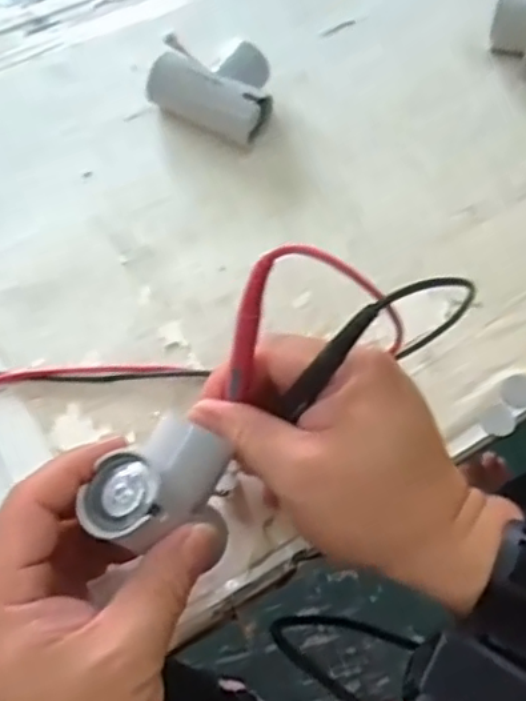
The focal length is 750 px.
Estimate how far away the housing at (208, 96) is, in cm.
47.8
